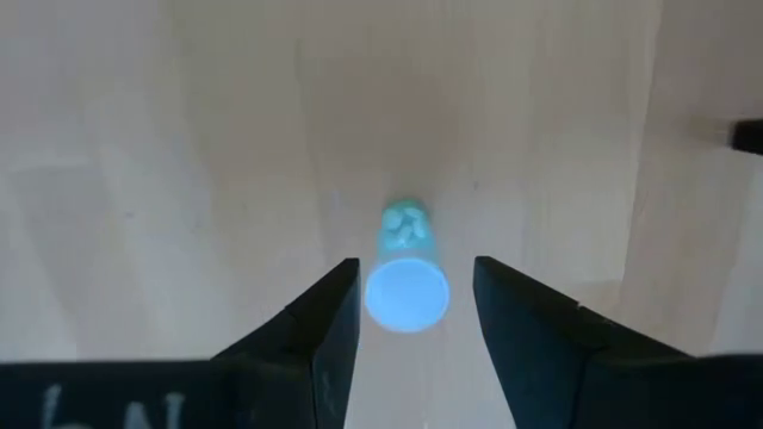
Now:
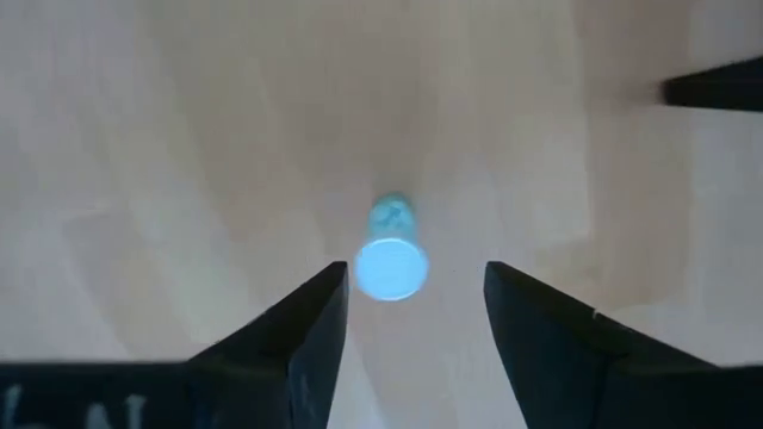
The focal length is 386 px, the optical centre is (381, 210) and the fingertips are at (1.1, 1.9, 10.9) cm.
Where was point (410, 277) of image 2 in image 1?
[428, 307]
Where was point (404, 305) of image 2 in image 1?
[414, 339]
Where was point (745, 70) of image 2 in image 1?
out of view
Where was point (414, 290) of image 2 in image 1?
[429, 324]
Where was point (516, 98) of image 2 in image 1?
[570, 114]
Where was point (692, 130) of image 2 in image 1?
[751, 180]
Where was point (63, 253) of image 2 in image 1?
[11, 207]
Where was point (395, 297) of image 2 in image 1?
[405, 329]
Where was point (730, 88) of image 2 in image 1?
out of view
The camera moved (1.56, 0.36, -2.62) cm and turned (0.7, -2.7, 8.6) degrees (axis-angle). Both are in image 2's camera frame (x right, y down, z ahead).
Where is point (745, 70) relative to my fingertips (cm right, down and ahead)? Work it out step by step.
In image 1: out of view, so can't triangulate
Depth by eye: about 16.0 cm
Right of the camera: about 15.3 cm
Down from the camera: about -5.9 cm
From the fingertips = (right, down, depth) - fingertips = (15.3, -5.9, 16.0) - (1.1, 1.9, 10.9) = (14.2, -7.8, 5.1) cm
Is that point where the fingertips would close? no
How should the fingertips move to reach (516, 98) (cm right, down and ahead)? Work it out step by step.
In image 1: (570, 114)
Lens distortion: small
Without the rotation = (570, 114) rotated by (-0.7, 2.7, -8.6) degrees = (576, 88)
Shift in x = 576 - 516 = 60 px
Pixels from centre = 576 - 381 = 195 px
Depth = (focal length * move right - pixels from centre * move ahead) / shift = (386 * 1.56 - 195 * (-2.62)) / 60 = (602.16 - (-510.9)) / 60 = 1113.06 / 60 = 18.6 cm
Right of the camera = (x - centre x) * depth / focal length = (516 - 381) * 18.6 / 386 = 6.5 cm
Down from the camera = (y - centre y) * depth / focal length = (98 - 210) * 18.6 / 386 = -5.4 cm
From the fingertips = (right, down, depth) - fingertips = (6.5, -5.4, 18.6) - (1.1, 1.9, 10.9) = (5.4, -7.3, 7.7) cm
Is that point where the fingertips would close? no
